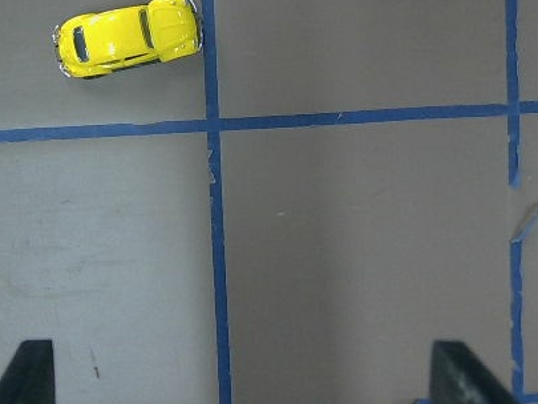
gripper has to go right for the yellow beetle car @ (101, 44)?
no
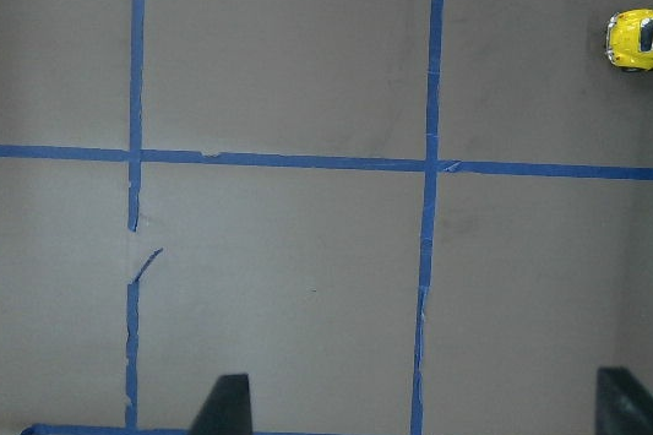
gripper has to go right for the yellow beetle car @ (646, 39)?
yes
